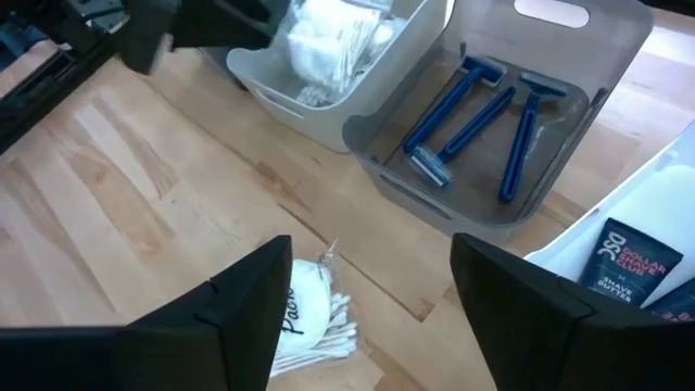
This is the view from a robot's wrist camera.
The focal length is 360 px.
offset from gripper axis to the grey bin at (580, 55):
0.181 metres to the right and 0.061 metres up.
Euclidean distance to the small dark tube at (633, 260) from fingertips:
0.220 metres.
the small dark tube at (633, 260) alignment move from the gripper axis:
0.180 metres to the right and 0.067 metres down.
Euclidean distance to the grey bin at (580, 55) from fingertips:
0.287 metres.
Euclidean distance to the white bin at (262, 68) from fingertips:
0.317 metres.
